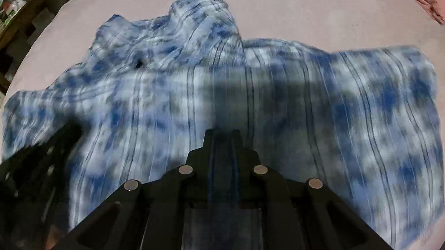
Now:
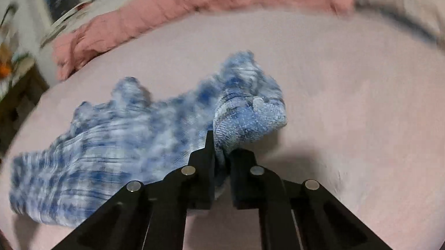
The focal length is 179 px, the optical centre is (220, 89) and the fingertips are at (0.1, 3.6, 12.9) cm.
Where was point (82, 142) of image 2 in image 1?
[111, 104]
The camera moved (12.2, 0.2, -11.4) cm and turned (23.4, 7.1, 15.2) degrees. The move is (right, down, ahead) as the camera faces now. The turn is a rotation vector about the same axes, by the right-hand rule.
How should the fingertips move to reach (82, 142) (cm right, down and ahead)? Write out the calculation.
Match in image 1: (111, 104)
Lens distortion: too large to triangulate
Depth ≈ 19.5 cm
Right of the camera ≈ -20.4 cm
Down from the camera ≈ 7.8 cm
Offset = (right, down, depth) - fingertips = (-20.4, 7.8, 19.5) - (0.1, 3.6, 12.9) = (-20.5, 4.2, 6.6) cm
Between the fingers? no
